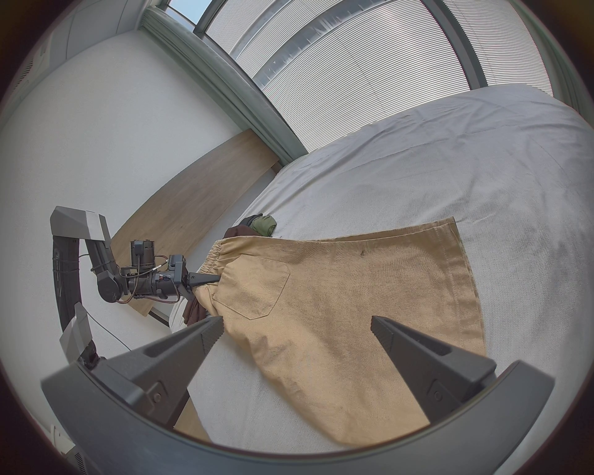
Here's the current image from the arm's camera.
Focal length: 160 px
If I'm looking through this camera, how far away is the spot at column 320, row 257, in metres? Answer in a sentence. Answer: Looking through the camera, the spot at column 320, row 257 is about 0.279 m away.
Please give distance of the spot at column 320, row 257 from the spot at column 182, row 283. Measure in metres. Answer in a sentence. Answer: As the crow flies, the spot at column 320, row 257 to the spot at column 182, row 283 is 0.273 m.
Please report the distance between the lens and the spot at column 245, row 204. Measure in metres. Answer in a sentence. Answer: The z-distance from the camera to the spot at column 245, row 204 is 1.118 m.
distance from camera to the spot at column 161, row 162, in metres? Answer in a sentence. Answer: The estimated depth of the spot at column 161, row 162 from the camera is 0.769 m.
